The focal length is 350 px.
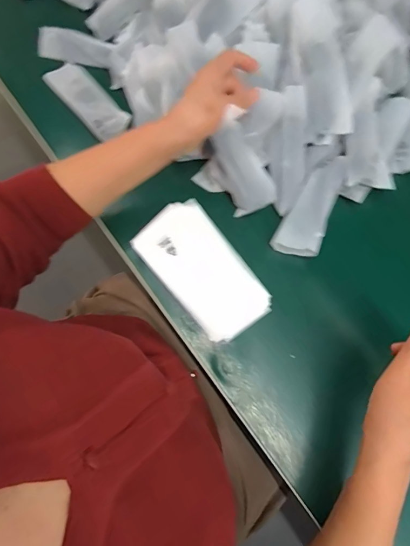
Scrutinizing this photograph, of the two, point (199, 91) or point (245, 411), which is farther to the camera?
point (245, 411)

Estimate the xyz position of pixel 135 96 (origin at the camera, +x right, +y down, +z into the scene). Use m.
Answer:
(-0.096, -0.246, 0.488)

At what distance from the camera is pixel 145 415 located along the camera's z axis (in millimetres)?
274

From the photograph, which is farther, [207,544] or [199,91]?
[199,91]

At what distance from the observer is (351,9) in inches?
18.26

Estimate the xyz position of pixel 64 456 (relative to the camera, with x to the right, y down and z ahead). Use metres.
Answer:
(-0.087, 0.114, 0.219)

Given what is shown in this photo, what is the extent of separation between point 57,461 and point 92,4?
64.6 cm

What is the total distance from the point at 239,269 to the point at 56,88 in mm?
369

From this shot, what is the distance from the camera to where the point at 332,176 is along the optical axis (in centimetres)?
45.8

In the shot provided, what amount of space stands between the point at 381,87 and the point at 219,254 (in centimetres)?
32.2

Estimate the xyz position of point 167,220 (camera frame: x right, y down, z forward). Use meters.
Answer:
(-0.048, -0.068, 0.455)

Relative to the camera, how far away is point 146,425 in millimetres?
271

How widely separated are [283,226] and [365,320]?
174 mm

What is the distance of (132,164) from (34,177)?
0.103 m

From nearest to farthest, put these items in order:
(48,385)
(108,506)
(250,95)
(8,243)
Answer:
(108,506) < (48,385) < (8,243) < (250,95)

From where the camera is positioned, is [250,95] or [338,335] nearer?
[250,95]

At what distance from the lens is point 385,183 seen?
0.448 meters

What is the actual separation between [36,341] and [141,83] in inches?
15.23

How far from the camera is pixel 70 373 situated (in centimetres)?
26.3

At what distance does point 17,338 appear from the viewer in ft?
0.873

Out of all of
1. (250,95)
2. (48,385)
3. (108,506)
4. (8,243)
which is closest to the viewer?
(108,506)

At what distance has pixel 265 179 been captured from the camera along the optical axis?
1.500ft

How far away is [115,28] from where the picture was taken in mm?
523
